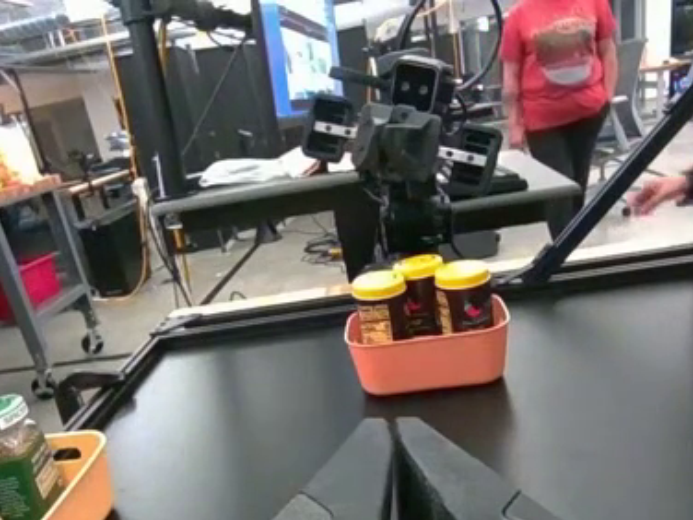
Quick check: is the yellow-lidded jar located at [378, 286] more than 6 centimeters wide? (Y/N) N.
What is the camera-frame offset (left/right, up/down, forward/back) of the orange tray located at [452, 360] relative to the yellow-lidded jar located at [378, 286]? 6.8 centimeters to the right, 6.7 centimeters down, 0.9 centimeters forward.
